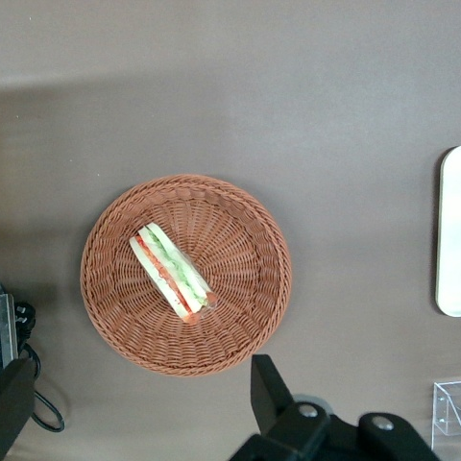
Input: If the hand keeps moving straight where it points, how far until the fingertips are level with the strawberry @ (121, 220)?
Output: not in frame
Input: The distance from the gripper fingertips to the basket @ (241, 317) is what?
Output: about 42.2 cm
